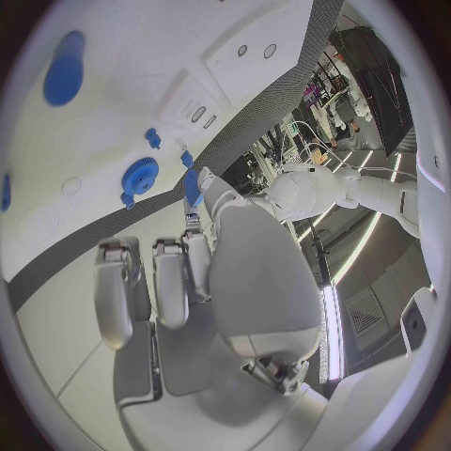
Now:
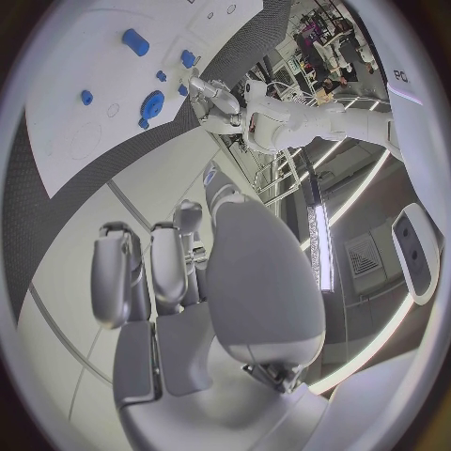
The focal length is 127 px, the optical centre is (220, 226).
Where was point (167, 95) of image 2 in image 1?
[163, 165]
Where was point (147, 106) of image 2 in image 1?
[132, 179]
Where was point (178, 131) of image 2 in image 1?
[177, 198]
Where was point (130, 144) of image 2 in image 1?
[111, 218]
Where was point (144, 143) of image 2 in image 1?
[132, 215]
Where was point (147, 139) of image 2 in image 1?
[137, 210]
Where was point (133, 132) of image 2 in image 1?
[114, 207]
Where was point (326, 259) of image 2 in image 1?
[336, 346]
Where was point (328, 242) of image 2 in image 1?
[338, 327]
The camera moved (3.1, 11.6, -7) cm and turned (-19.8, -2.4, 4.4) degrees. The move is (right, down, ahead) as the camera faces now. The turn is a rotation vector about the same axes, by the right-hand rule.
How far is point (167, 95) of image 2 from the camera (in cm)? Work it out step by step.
Same point in image 1: (163, 165)
Lens distortion: too large to triangulate
Estimated depth ≈ 23.8 cm
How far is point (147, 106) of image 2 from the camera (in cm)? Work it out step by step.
Same point in image 1: (132, 179)
Lens distortion: too large to triangulate
Estimated depth ≈ 20.0 cm
